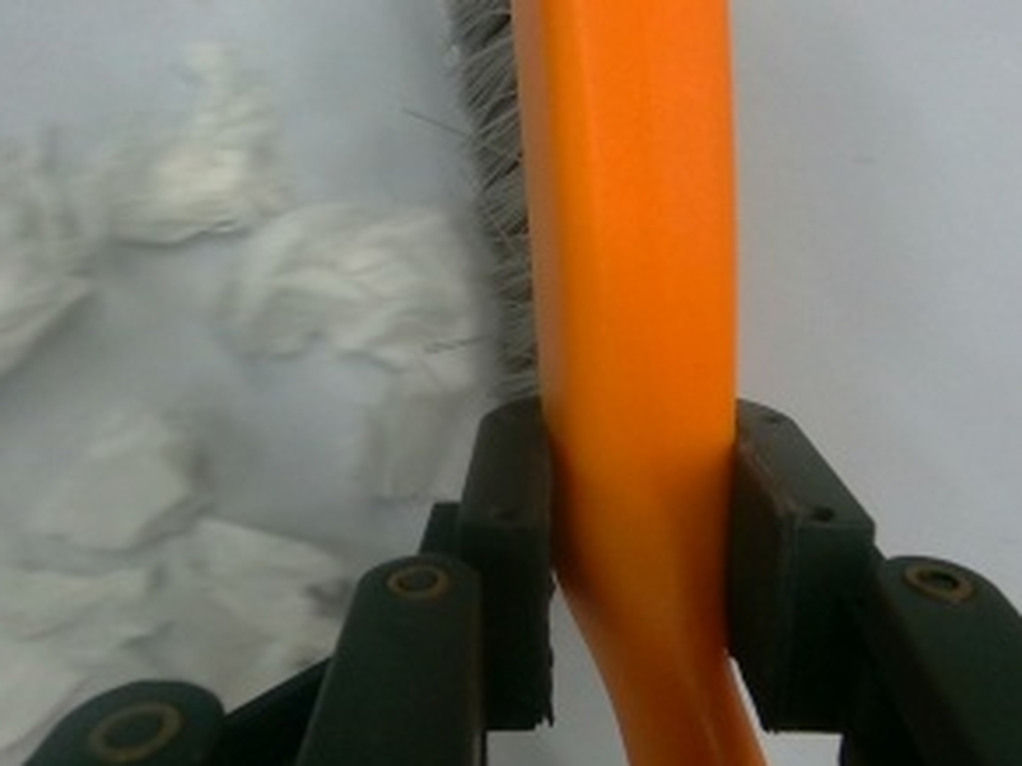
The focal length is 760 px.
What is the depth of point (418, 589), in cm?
7.3
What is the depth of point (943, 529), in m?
0.167
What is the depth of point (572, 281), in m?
0.086
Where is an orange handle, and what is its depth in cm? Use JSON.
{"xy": [621, 61], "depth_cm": 8.0}
